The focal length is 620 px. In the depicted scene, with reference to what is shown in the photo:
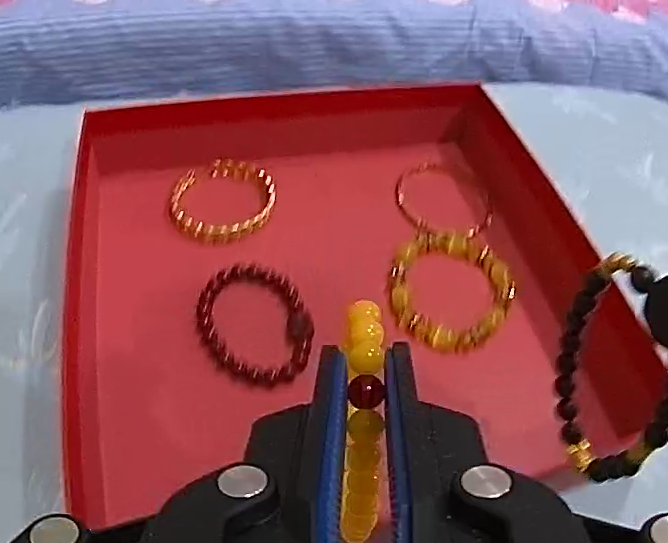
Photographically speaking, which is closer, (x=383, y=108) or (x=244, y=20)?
(x=383, y=108)

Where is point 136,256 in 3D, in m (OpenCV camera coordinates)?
(-0.105, -0.006, 0.315)

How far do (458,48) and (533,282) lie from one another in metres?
0.23

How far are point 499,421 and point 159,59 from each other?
1.137ft

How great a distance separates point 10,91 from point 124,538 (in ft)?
1.48

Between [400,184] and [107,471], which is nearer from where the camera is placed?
[107,471]

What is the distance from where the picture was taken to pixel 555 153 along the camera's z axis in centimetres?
40.0

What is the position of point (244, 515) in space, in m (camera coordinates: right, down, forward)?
(-0.012, 0.031, 0.074)

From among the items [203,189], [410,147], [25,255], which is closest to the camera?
[25,255]

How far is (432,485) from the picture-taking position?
0.08 meters

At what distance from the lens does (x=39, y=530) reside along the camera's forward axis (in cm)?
6.7

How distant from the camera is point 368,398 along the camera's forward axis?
12.0 cm

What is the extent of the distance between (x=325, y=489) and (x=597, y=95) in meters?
0.47

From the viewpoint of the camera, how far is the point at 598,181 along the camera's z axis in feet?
1.26

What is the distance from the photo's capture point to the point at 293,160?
0.37 meters

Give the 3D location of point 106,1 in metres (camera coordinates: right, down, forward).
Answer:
(-0.178, -0.203, 0.418)

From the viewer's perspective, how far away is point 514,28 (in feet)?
1.51

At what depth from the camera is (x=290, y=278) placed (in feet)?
1.03

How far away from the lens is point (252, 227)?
0.33 m

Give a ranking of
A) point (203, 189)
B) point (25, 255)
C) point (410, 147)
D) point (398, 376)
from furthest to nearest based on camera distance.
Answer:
point (410, 147), point (203, 189), point (25, 255), point (398, 376)

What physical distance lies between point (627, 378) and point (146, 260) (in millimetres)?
246

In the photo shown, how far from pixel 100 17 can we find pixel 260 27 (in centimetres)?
12.3

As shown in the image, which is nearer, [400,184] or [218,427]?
[218,427]
